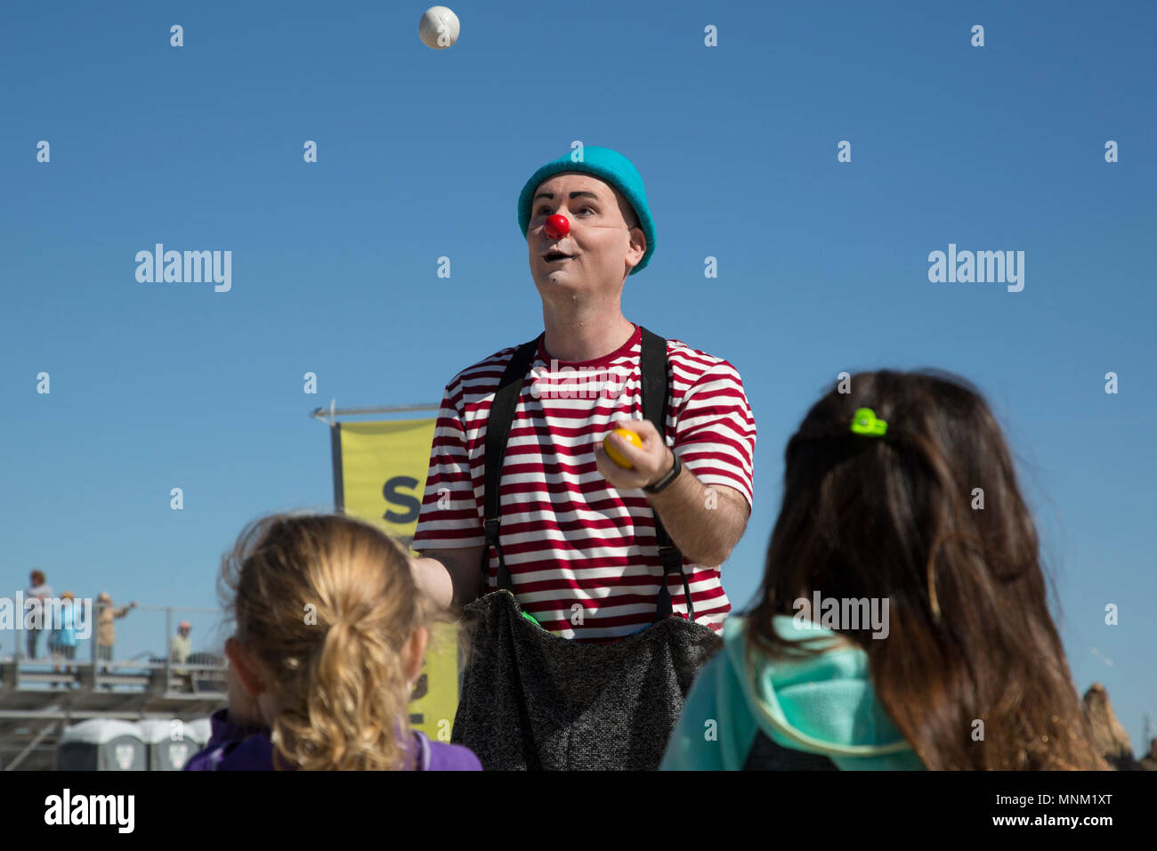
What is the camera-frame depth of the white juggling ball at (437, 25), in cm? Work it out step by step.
Edges: (439, 5), (439, 49)
Physical size parallel to the image plane ≈ 18.3 cm
Size in the image = 49 - 5 = 44 px
Focal length ≈ 1250 px
Depth = focal length · physical size / size in the image = 1250 · 18.3 / 44 = 519.9 cm
